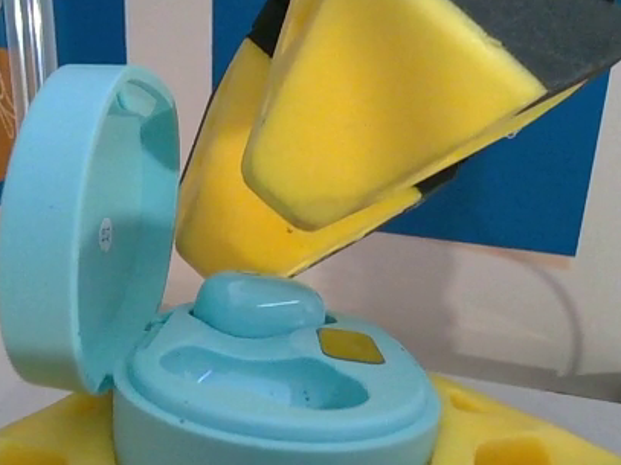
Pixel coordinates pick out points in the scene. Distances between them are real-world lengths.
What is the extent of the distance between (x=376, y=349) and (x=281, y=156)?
2.9 cm

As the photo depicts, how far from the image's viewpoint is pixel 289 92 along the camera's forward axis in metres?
0.082

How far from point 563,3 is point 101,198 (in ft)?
0.249

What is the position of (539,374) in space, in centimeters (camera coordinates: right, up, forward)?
(26.3, -16.2, 72.1)

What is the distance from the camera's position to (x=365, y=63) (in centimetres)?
8.0

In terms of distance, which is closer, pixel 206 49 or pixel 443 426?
pixel 443 426

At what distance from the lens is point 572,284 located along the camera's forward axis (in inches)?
26.62

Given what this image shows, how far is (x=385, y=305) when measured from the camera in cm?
73.6

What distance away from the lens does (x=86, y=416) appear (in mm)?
73

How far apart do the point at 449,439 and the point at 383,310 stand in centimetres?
67.6

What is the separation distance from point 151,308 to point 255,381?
29mm

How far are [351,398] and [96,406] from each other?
0.032m

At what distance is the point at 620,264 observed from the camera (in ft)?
2.158

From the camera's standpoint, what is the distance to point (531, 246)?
2.204 ft

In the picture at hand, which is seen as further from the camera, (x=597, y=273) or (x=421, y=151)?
(x=597, y=273)

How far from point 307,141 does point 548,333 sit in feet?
2.248

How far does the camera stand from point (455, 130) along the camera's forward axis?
0.081 metres

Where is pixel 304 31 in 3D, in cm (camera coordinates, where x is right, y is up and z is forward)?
(-0.1, 2.9, 8.3)

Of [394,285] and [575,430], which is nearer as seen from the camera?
[575,430]

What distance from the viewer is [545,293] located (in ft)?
2.252

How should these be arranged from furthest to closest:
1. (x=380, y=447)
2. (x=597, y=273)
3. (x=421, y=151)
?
(x=597, y=273) > (x=421, y=151) > (x=380, y=447)

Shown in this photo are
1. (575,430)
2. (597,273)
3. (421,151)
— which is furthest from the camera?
(597,273)

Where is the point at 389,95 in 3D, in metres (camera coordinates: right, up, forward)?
(0.011, 0.019, 0.081)
